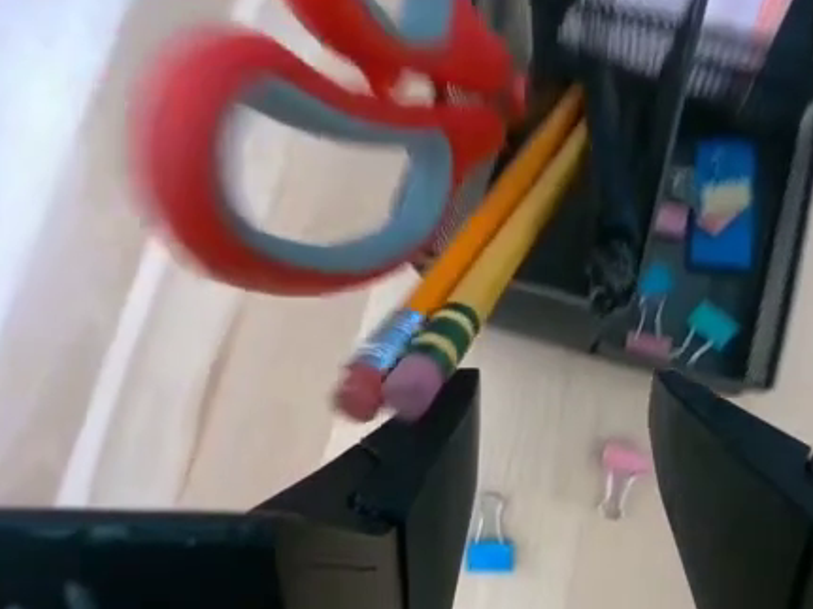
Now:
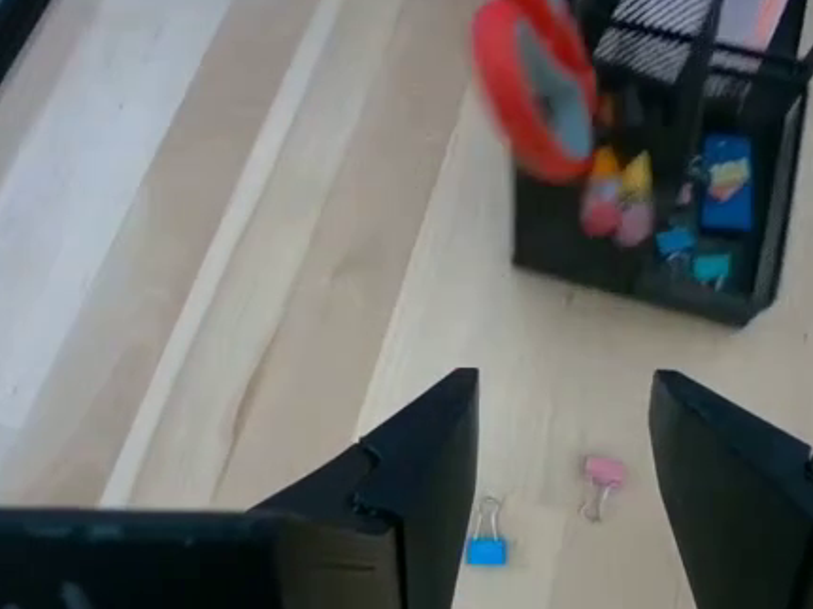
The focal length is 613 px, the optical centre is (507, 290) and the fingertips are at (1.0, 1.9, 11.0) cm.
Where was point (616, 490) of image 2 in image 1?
[640, 481]
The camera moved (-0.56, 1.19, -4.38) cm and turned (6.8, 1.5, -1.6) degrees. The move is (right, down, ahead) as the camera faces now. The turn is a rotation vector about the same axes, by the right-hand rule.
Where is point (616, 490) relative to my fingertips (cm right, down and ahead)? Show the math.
In image 1: (640, 481)
Lens distortion: small
Corrected for the turn = (640, 481) rotated by (-6.8, -1.5, 1.6) degrees = (622, 567)
Parallax in y = 567 - 490 = 77 px
Pixels from centre = 567 - 290 = 277 px
Depth = (focal length · move down - pixels from centre · move ahead) / parallax = (613 · 1.19 - 277 · (-4.38)) / 77 = (729.47 - (-1213.26)) / 77 = 1942.73 / 77 = 25.2 cm
Right of the camera = (x - centre x) · depth / focal length = (616 - 507) · 25.2 / 613 = 4.5 cm
Down from the camera = (y - centre y) · depth / focal length = (490 - 290) · 25.2 / 613 = 8.2 cm
Offset = (right, down, depth) - fingertips = (4.5, 8.2, 25.2) - (1.0, 1.9, 11.0) = (3.5, 6.3, 14.2) cm
If I closed now, would that point be between the fingertips? no
